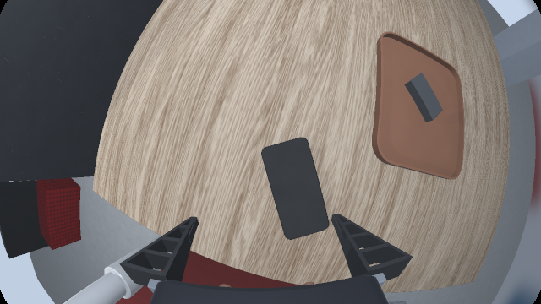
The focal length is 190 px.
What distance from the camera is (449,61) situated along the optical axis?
0.266 metres

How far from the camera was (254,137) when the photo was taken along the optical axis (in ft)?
0.900

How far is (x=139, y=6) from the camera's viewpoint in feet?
1.037

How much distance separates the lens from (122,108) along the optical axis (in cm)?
28.7

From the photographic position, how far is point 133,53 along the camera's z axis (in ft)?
0.959

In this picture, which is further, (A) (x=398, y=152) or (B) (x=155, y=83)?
(B) (x=155, y=83)

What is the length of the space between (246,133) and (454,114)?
426 millimetres

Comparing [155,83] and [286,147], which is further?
[155,83]

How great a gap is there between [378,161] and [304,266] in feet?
0.670

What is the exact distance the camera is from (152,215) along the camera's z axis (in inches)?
10.83

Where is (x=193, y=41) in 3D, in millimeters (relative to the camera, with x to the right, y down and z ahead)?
(-140, -202, 286)

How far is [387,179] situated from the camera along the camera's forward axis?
0.264 m

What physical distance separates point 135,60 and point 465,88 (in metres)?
0.752

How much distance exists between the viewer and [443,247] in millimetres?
250

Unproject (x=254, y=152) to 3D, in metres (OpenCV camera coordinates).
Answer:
(-0.024, 0.001, 0.273)

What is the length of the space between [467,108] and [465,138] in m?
0.079
